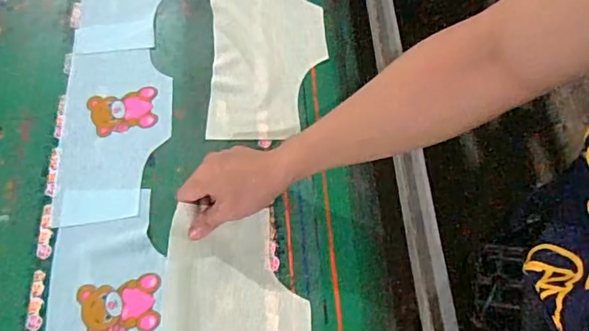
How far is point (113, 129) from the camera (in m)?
0.655
